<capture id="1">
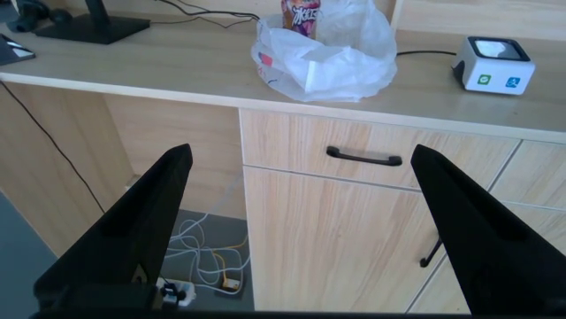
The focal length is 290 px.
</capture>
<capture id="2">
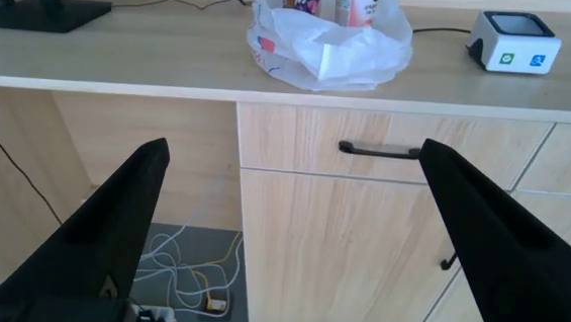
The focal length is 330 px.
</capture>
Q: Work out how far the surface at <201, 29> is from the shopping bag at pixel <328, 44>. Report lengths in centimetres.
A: 32.9 centimetres
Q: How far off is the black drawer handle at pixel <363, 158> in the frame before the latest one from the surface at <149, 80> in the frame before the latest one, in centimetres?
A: 37.1 centimetres
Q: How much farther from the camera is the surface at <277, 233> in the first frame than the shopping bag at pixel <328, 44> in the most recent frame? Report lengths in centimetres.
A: 26.2 centimetres
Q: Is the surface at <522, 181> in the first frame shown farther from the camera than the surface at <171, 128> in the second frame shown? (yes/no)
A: no
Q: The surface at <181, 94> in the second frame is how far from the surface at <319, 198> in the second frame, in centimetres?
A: 26.8 centimetres
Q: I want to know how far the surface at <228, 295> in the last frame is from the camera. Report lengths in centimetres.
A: 109.1 centimetres
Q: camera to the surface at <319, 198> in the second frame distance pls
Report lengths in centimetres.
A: 54.7 centimetres
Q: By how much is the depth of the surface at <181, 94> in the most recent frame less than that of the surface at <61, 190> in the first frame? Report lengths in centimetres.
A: 50.0 centimetres
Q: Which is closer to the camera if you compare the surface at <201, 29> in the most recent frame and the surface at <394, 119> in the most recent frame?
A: the surface at <394, 119> in the most recent frame
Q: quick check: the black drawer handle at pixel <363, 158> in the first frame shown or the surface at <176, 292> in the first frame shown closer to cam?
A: the black drawer handle at pixel <363, 158> in the first frame shown
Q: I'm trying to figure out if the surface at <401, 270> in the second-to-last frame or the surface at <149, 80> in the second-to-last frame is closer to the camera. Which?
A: the surface at <149, 80> in the second-to-last frame
